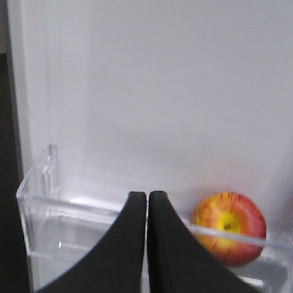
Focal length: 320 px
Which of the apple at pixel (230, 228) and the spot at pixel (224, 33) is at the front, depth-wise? spot at pixel (224, 33)
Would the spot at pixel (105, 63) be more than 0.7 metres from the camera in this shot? no
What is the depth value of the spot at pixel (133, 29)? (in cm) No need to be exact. 28
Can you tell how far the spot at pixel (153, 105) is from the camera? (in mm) 312
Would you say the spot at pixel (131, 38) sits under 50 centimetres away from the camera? yes
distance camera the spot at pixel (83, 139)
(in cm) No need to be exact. 34
